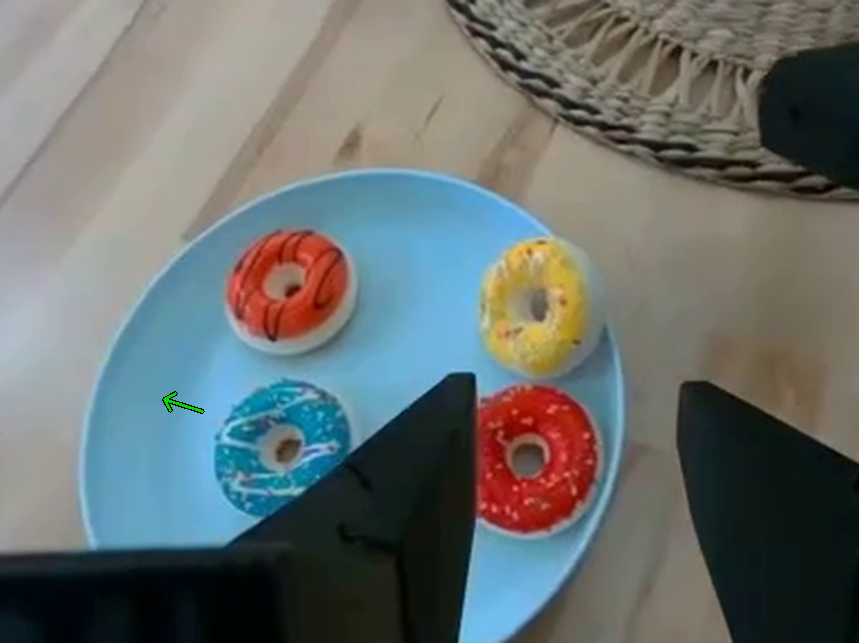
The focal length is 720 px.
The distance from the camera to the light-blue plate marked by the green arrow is 27.1 centimetres.
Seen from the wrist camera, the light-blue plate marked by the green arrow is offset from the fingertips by 14.7 centimetres to the left.
